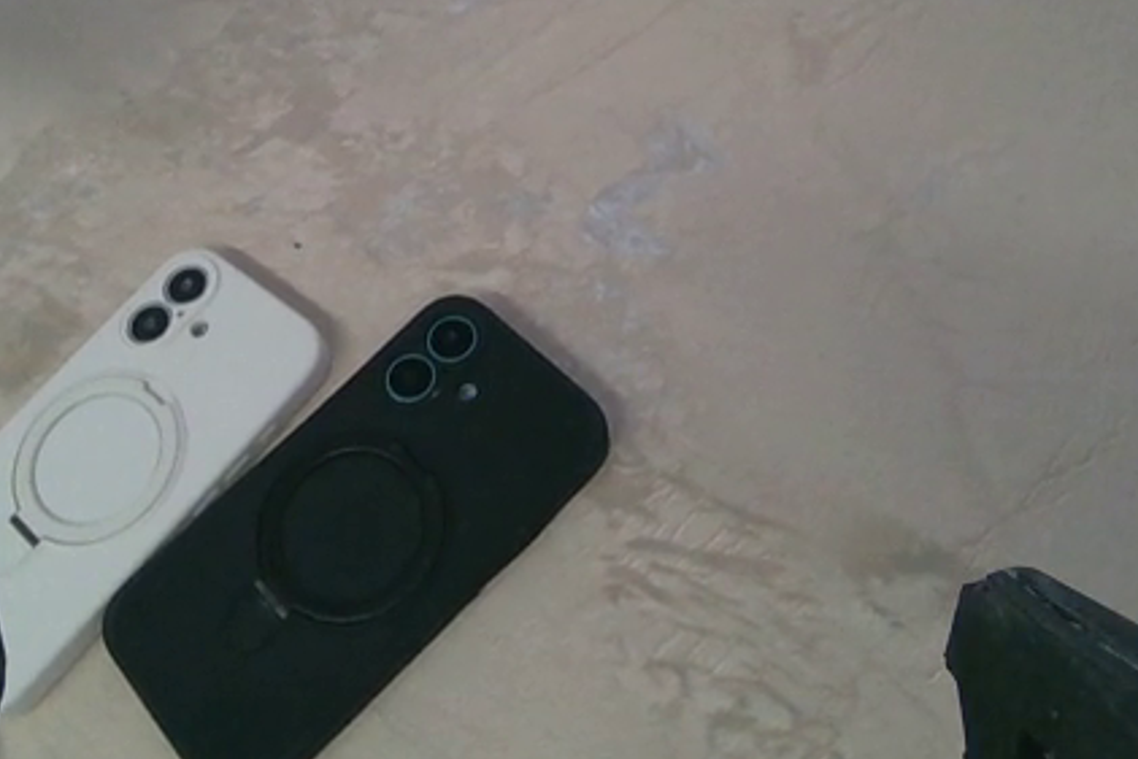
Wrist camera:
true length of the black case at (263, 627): 15 centimeters
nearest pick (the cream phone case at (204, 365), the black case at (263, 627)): The black case
